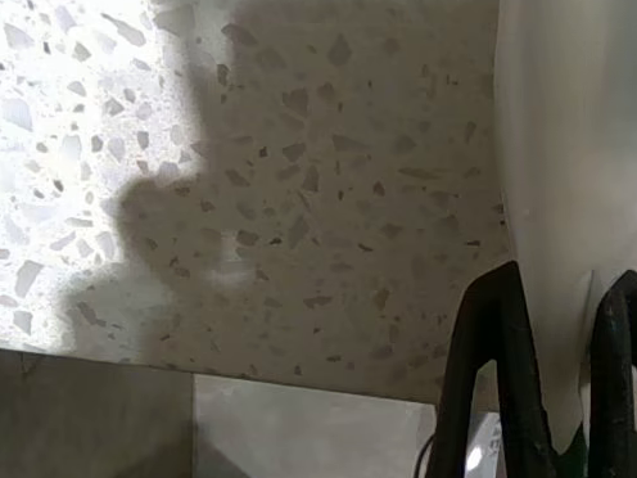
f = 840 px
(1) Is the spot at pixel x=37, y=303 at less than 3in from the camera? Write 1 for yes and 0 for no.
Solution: 0
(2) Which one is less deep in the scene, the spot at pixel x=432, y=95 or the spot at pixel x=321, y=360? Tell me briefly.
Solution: Going with the spot at pixel x=432, y=95.
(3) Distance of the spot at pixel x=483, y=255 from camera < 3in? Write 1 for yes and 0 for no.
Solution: 0
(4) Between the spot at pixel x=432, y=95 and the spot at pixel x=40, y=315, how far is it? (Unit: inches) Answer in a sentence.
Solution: The distance is about 3.1in.
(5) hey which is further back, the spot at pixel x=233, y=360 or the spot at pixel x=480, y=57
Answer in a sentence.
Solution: That would be the spot at pixel x=233, y=360.
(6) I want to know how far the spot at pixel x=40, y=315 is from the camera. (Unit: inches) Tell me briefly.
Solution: Close to 6.2in.
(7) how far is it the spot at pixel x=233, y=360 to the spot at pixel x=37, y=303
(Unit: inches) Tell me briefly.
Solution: 1.3in
